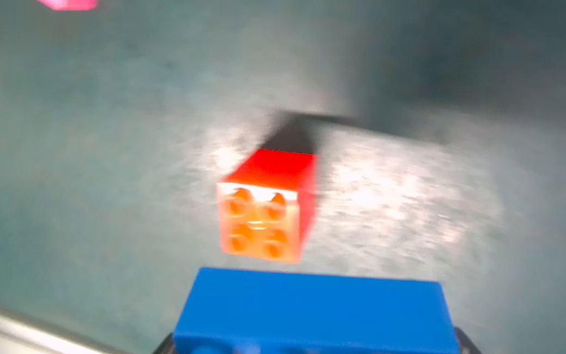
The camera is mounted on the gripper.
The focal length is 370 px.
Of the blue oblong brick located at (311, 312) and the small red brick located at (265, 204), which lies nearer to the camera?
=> blue oblong brick
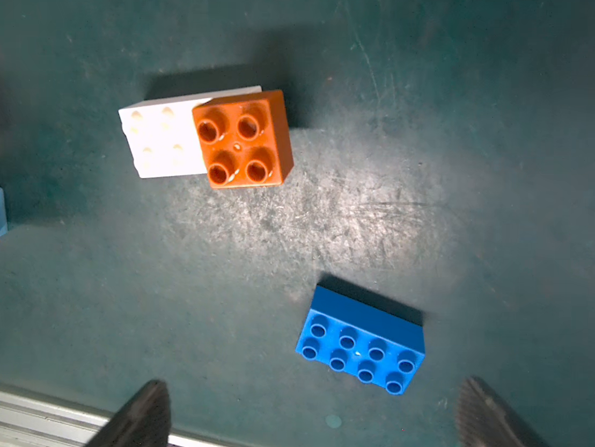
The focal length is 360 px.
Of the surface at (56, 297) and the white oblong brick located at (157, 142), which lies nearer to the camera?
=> white oblong brick located at (157, 142)
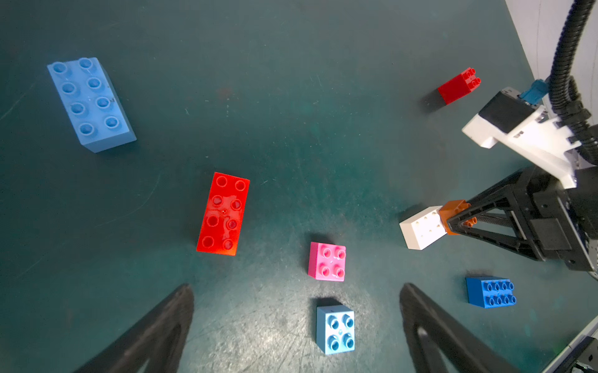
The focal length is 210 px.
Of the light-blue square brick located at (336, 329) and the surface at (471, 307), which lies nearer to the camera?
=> light-blue square brick located at (336, 329)
